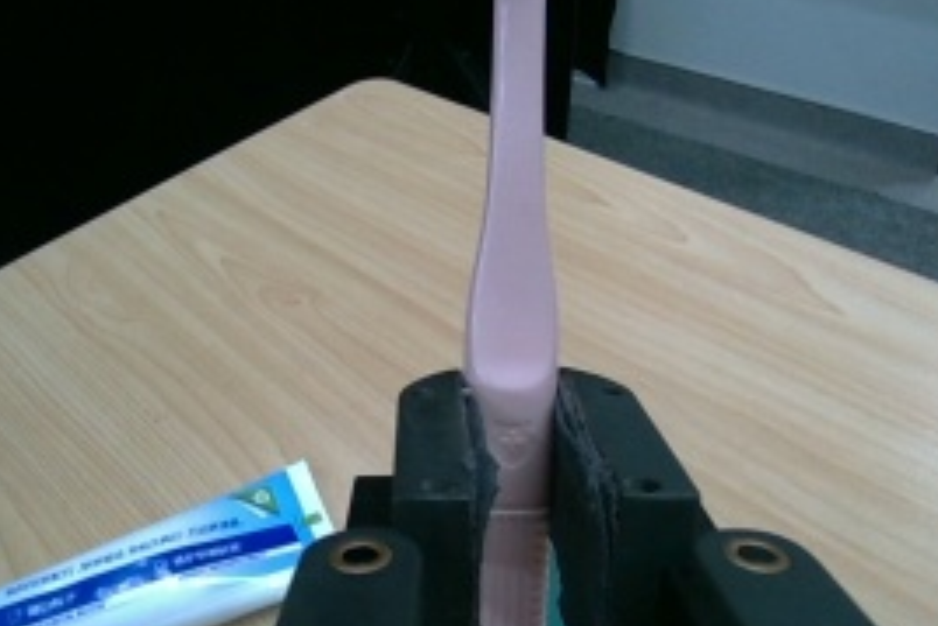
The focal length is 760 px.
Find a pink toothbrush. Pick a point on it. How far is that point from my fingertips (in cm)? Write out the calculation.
Where the fingertips would meet: pixel (503, 435), depth: about 11.2 cm
Pink toothbrush: pixel (519, 508), depth: about 9.5 cm
Forward = object depth - fingertip depth = 9.5 - 11.2 = -1.7 cm
Right of the fingertips: about 0.1 cm
Down from the fingertips: about 0.8 cm
Total distance = sqrt(forward^2 + right^2 + down^2) = sqrt((-1.7)^2 + 0.1^2 + 0.8^2) = 1.9 cm
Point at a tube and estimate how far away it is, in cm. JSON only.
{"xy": [194, 571], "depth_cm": 26.4}
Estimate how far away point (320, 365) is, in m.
0.357
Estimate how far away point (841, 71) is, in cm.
137.4
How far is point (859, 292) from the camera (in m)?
0.354
